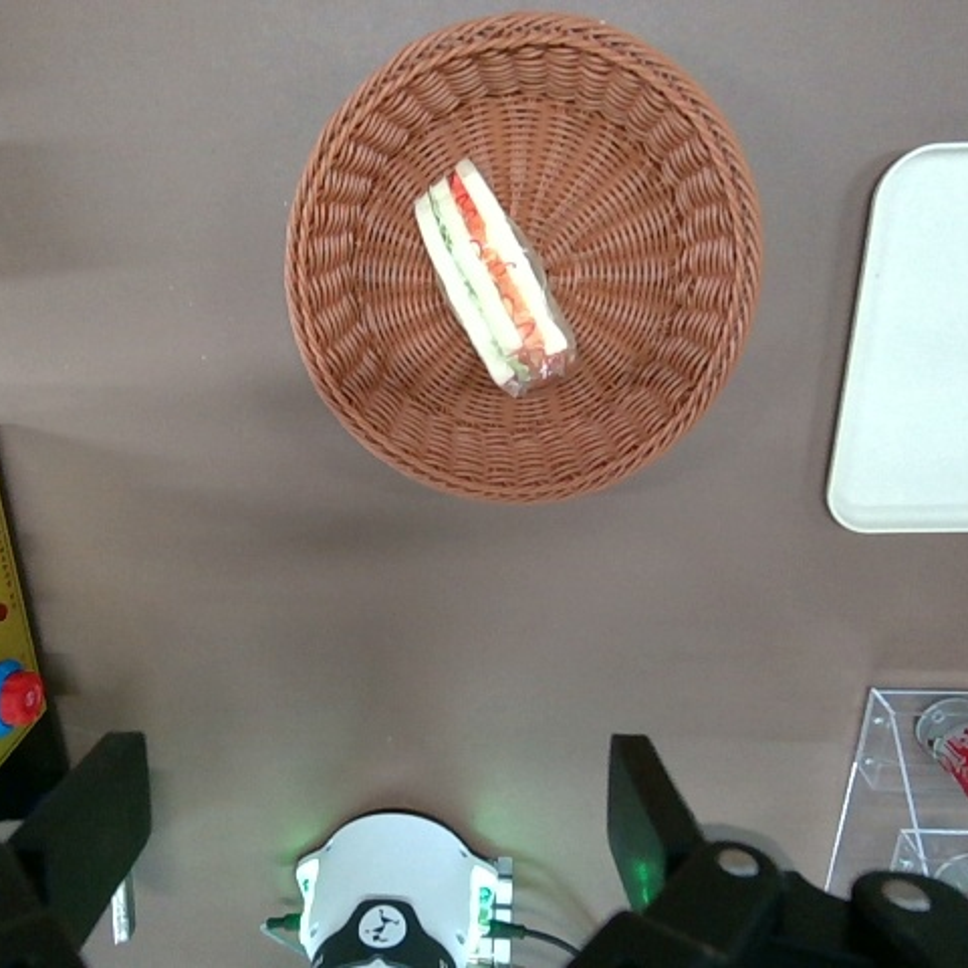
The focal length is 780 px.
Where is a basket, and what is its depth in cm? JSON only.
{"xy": [606, 152], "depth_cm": 48.9}
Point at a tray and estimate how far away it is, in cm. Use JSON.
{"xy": [958, 434], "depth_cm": 55.8}
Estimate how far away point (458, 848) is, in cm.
69.3
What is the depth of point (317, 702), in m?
0.676
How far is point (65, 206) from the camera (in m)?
0.534
